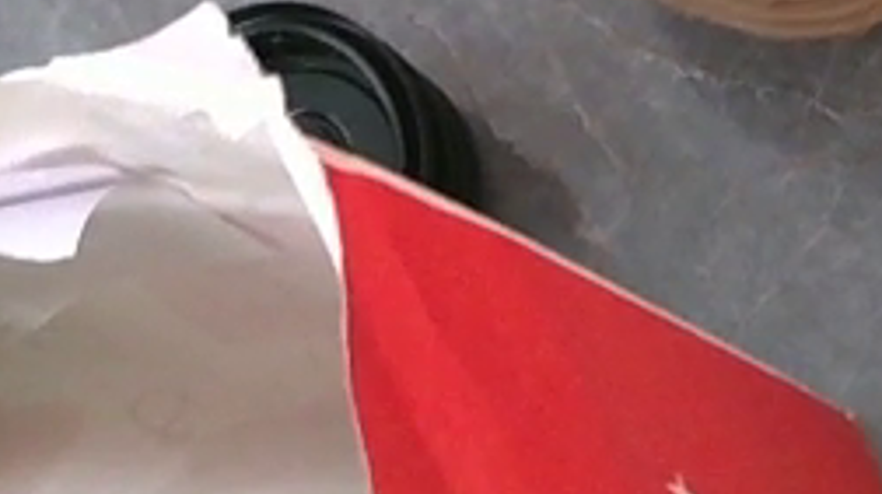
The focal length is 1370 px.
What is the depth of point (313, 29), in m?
0.358
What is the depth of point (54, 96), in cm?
11.8
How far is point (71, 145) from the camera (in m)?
0.122
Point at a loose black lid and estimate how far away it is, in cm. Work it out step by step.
Location: (337, 82)
Edge pixels: (233, 12), (483, 179)
Span in pixels = √((483 − 233)² + (179 − 12)²) = 301 px
Physical span ≈ 8.2 cm
Distance from the camera = focal length × physical span / span in pixels = 1370 × 8.2 / 301 = 37.3 cm
